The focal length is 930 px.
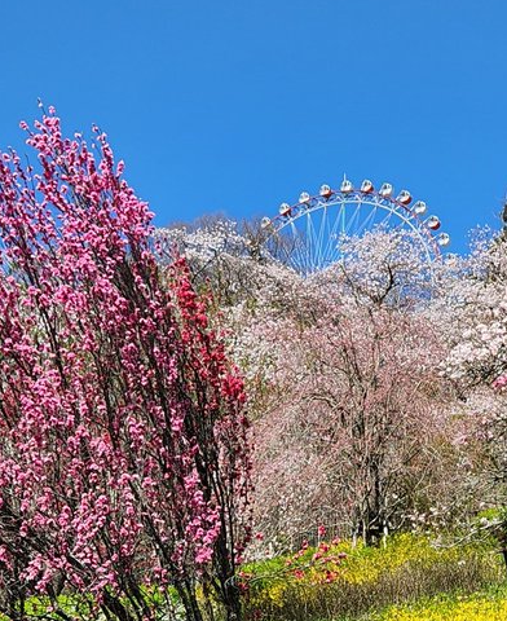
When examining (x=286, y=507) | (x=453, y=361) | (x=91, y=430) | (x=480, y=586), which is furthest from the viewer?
(x=286, y=507)

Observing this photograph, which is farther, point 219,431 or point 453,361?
point 453,361

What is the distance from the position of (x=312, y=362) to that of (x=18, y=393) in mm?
17584

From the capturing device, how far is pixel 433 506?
24647 millimetres

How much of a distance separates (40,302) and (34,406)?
1.04 m

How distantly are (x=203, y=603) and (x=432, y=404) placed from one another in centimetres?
1341

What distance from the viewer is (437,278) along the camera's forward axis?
33.2m

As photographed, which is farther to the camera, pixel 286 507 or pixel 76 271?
pixel 286 507

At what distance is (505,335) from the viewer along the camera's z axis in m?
12.3

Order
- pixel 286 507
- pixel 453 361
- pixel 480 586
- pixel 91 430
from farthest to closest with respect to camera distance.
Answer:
1. pixel 286 507
2. pixel 480 586
3. pixel 453 361
4. pixel 91 430

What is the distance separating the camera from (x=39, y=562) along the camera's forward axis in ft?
25.0

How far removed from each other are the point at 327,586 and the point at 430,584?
207cm

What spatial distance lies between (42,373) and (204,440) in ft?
5.69

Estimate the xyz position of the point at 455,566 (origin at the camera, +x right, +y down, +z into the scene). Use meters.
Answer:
(4.15, 5.25, 18.43)

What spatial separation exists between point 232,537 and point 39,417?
9.08 ft

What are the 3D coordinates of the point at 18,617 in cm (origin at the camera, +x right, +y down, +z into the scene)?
(-192, 254, 772)

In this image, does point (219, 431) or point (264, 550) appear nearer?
point (219, 431)

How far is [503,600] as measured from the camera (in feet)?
36.4

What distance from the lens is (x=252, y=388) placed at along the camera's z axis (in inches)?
1061

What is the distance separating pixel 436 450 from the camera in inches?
986

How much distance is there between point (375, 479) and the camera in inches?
967

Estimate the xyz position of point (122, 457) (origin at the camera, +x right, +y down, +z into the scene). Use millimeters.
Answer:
(-1151, 1316, 8361)

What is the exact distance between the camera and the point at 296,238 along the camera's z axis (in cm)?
3860
